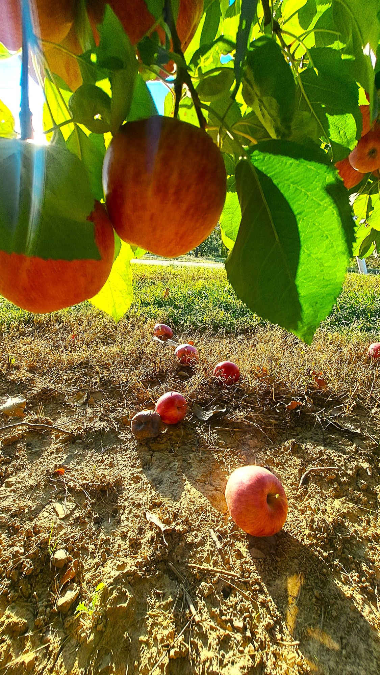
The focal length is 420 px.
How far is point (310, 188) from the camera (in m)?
0.166
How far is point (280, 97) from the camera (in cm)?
17.5
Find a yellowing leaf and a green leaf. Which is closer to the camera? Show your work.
Yellowing leaf: at (117, 286), depth ≈ 22.5 cm
Green leaf: at (290, 235), depth ≈ 16.8 cm
Depths: 16.8 < 22.5
Closer to the camera: green leaf
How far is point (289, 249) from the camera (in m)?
0.167
